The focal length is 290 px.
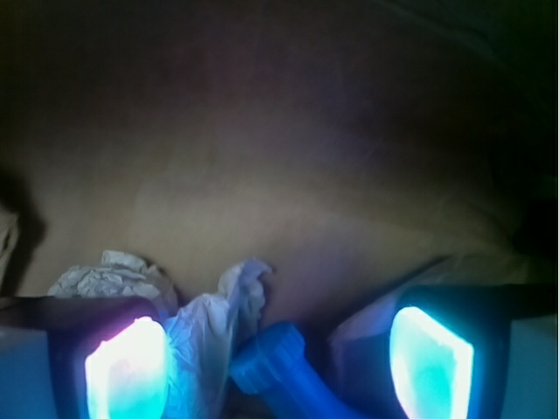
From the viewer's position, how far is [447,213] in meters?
0.08

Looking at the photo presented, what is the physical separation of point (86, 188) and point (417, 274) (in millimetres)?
99

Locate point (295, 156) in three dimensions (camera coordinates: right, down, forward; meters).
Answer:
(0.008, -0.016, 0.081)

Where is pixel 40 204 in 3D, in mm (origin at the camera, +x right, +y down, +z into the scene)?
(-66, -3, 81)

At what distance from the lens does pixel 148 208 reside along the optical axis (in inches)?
3.33

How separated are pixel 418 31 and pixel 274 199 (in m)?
0.06

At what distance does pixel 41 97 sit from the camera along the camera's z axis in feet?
0.26

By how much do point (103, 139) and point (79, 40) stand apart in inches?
1.19

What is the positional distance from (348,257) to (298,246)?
15mm

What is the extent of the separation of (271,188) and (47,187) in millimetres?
65

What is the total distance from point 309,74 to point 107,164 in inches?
2.48

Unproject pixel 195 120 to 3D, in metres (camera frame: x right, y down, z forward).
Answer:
(-0.020, -0.026, 0.081)

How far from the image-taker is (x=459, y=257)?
0.08 meters

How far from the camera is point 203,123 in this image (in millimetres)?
81

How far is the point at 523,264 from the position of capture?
76 millimetres

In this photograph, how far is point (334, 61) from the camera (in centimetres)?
7.7

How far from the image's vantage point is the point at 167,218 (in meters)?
0.08

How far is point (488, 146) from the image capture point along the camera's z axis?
0.08 metres
